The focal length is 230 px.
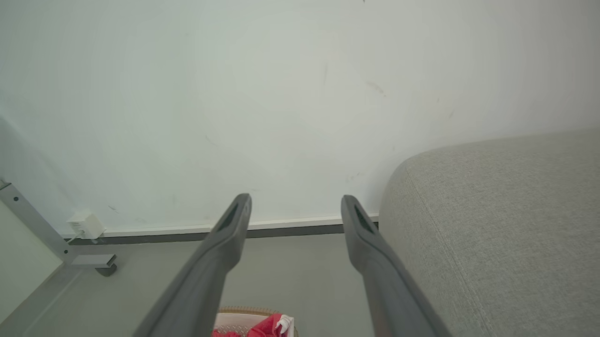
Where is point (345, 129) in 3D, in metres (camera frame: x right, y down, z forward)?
(0.110, -0.138, 0.552)

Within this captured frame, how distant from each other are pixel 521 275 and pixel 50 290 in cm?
115.7

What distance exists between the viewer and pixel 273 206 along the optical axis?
71.6 cm

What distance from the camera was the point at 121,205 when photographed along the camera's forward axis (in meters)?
0.782

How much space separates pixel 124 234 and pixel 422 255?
99.8 centimetres

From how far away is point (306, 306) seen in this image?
563 millimetres

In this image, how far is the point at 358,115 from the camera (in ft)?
1.736

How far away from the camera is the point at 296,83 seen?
50.5 centimetres

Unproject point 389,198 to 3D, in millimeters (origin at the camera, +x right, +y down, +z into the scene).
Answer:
(169, 23, 427)

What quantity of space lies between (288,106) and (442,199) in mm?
376

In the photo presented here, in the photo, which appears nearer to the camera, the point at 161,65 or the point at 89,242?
the point at 161,65

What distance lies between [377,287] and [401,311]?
11 mm

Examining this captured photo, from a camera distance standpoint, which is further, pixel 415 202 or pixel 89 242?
pixel 89 242

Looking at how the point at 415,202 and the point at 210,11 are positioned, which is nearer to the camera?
the point at 415,202

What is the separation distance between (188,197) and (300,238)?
384mm

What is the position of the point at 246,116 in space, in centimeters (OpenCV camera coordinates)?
(-12.8, -17.1, 55.8)

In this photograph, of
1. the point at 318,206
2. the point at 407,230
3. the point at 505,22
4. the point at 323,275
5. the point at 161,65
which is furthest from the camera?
the point at 318,206

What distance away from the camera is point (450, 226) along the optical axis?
27.9 cm

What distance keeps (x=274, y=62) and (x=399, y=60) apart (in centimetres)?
25.8

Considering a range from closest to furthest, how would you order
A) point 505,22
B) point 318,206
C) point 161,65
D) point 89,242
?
point 505,22 → point 161,65 → point 318,206 → point 89,242

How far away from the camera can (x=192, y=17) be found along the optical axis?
452mm

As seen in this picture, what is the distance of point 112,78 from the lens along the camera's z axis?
1.759 feet

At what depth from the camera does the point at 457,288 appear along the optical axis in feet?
0.755
